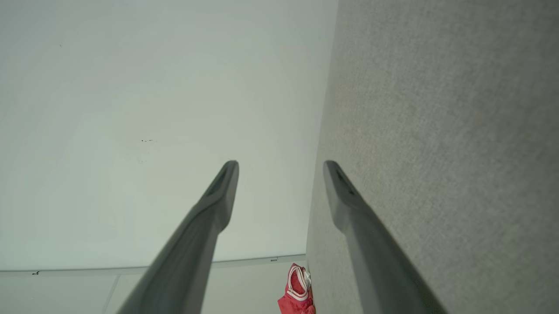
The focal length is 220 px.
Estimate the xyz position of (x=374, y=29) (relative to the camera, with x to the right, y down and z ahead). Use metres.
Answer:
(0.092, -0.121, 0.203)

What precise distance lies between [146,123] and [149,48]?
22.2 cm

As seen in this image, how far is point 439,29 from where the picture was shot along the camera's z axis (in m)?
0.129

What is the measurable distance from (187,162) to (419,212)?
70.8cm

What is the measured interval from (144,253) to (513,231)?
4.236 feet

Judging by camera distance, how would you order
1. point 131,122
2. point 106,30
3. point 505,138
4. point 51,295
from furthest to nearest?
point 51,295
point 131,122
point 106,30
point 505,138

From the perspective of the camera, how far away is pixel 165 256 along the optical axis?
0.200ft

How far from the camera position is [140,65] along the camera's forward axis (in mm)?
541

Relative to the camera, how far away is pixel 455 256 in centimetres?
12.9

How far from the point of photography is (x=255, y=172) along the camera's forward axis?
0.774m

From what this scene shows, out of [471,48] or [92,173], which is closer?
[471,48]

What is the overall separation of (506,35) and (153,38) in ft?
2.051

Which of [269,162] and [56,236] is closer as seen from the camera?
[269,162]

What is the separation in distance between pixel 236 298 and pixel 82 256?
31.44 inches

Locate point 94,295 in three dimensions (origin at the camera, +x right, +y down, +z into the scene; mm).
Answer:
(-810, 621, 883)

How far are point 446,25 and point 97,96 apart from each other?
0.768 m

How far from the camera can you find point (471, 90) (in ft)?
0.371

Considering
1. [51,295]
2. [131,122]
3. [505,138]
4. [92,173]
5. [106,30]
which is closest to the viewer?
[505,138]

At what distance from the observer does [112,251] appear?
999mm

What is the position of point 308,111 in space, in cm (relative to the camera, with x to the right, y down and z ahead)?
(9.0, -12.9, 64.6)

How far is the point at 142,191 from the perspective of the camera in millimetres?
790

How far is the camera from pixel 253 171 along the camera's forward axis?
76.8 cm
